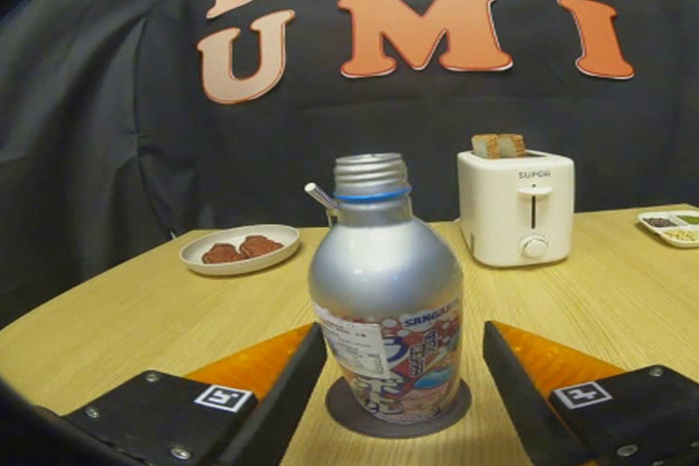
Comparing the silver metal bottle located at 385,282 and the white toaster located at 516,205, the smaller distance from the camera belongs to the silver metal bottle.
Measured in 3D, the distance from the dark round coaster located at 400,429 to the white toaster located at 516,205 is 31.0 centimeters.
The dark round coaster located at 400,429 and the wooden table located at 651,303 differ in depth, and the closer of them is the dark round coaster.
